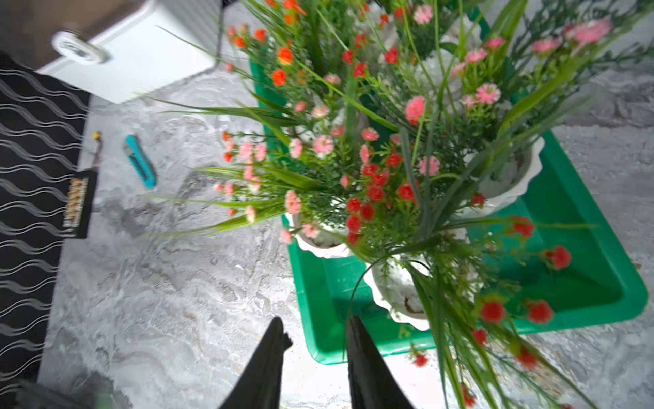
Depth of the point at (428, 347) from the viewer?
About 189 millimetres.

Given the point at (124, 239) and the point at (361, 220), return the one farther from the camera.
The point at (124, 239).

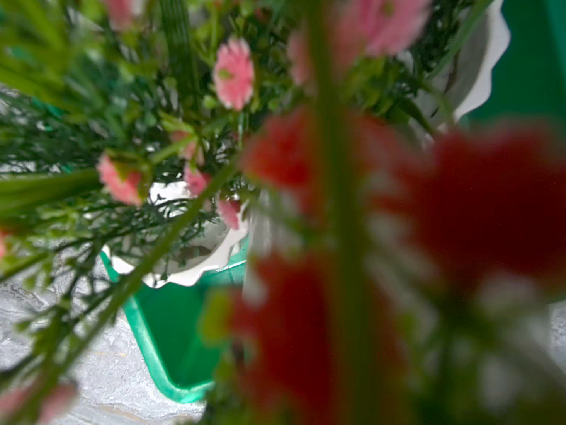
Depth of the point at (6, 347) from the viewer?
About 221 millimetres.

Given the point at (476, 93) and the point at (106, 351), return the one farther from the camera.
The point at (106, 351).

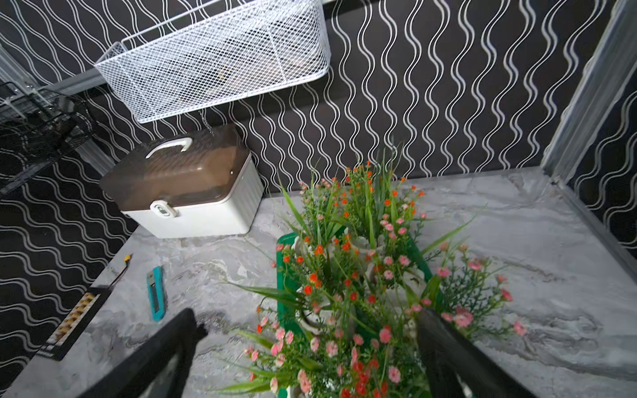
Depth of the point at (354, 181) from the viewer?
About 395 millimetres.

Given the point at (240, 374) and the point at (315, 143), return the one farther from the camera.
The point at (315, 143).

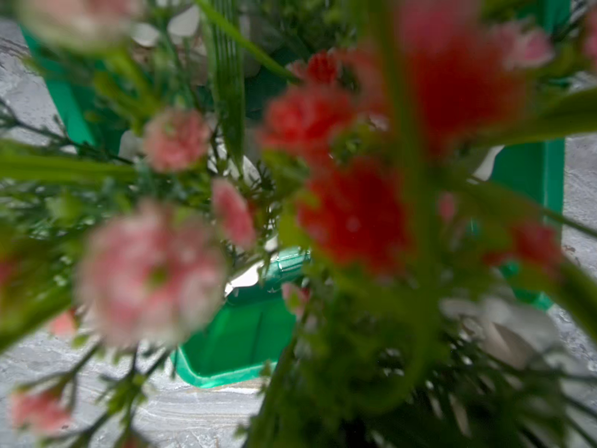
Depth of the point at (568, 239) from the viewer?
About 198 millimetres.

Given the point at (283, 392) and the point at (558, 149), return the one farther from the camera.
The point at (558, 149).

